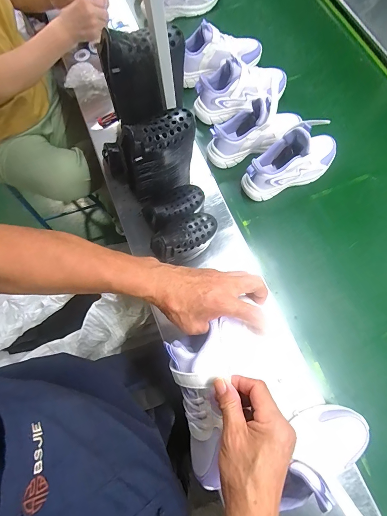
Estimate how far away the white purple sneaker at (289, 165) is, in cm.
60.2
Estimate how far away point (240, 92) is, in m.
0.65
